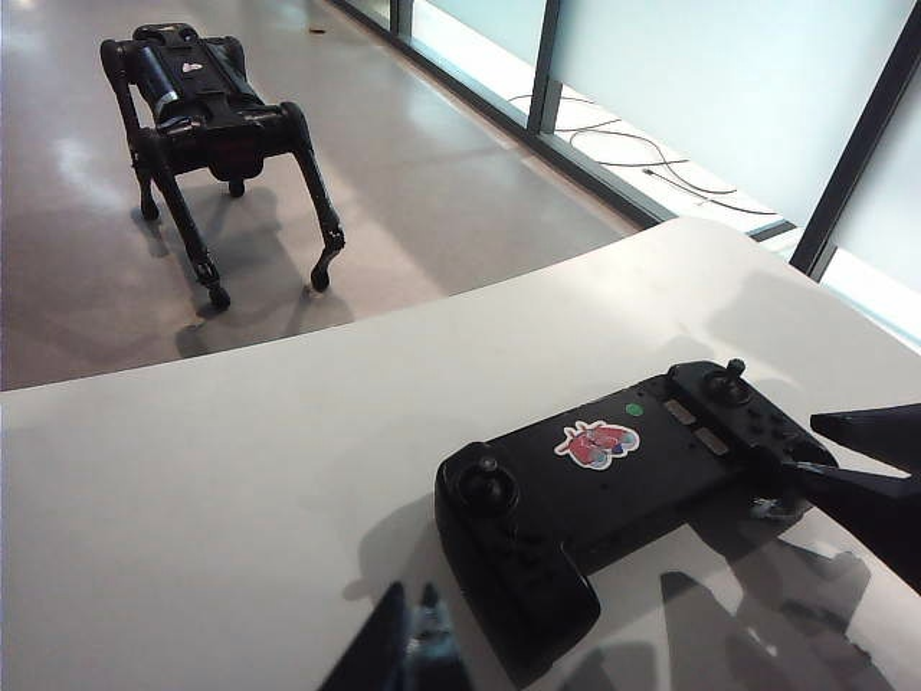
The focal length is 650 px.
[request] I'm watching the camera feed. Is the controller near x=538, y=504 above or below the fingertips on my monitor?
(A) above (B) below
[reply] A
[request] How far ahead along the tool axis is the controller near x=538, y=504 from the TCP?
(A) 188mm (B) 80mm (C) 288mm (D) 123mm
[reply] A
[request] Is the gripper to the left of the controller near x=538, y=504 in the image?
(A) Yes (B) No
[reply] A
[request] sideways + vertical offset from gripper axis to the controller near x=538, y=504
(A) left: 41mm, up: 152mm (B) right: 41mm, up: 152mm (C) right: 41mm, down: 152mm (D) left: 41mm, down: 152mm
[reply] C
